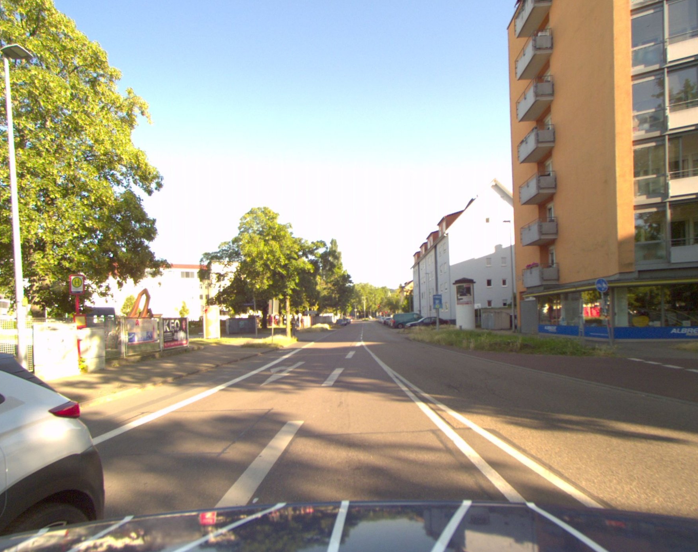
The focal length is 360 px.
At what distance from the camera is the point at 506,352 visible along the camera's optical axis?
14470 millimetres

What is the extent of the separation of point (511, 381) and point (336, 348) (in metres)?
12.2

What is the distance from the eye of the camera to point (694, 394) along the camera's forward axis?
7.35 meters

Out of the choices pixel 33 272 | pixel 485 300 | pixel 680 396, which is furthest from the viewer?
pixel 485 300

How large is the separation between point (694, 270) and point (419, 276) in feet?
200

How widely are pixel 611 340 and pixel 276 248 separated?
18266mm

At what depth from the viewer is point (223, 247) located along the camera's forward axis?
43.3 metres

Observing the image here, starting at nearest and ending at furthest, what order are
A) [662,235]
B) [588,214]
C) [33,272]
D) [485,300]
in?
[33,272] < [662,235] < [588,214] < [485,300]

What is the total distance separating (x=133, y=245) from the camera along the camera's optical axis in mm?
14443

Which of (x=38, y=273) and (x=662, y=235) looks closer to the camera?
(x=38, y=273)

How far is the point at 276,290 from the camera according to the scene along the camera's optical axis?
26.2m

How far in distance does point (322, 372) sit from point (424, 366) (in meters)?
3.41

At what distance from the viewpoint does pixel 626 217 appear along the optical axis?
15962mm

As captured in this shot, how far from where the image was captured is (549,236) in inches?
868

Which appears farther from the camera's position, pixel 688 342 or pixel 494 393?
pixel 688 342

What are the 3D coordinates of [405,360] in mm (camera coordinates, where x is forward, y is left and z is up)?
(13565, -2160, -3282)

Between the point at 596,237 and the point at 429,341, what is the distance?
32.4ft

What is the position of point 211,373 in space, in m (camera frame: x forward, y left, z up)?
(12.17, 4.80, -3.42)

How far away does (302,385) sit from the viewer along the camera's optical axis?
921 cm

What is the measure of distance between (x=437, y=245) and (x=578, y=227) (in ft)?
119

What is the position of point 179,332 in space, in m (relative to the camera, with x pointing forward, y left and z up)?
(17.70, 8.49, -2.87)

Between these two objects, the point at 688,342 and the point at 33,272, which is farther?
the point at 688,342

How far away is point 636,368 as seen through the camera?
10.3 m
